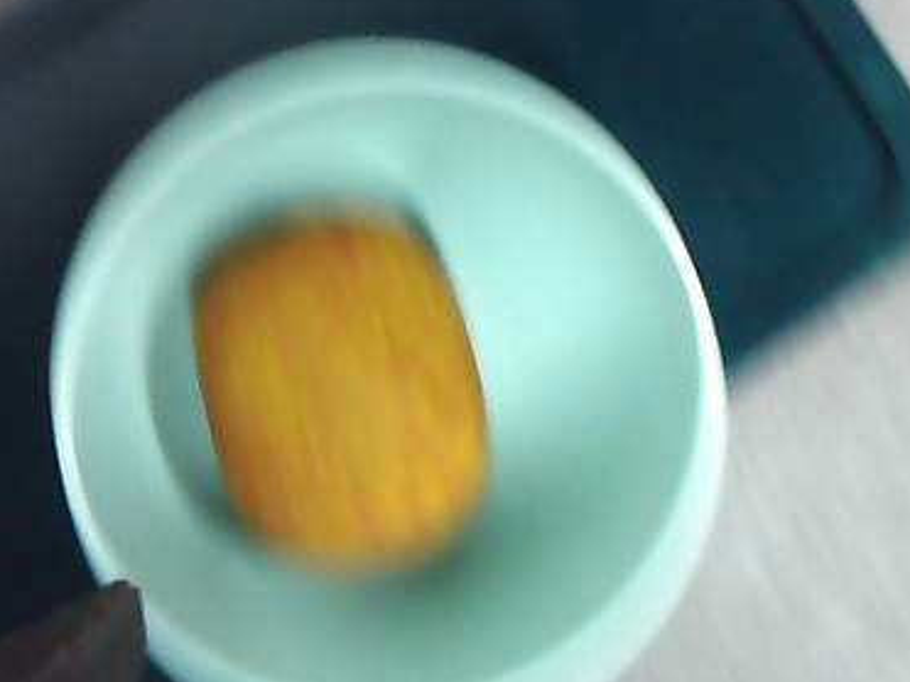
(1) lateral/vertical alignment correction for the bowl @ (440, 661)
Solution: left 0.025 m and down 0.068 m
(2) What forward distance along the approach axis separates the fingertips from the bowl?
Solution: 0.081 m
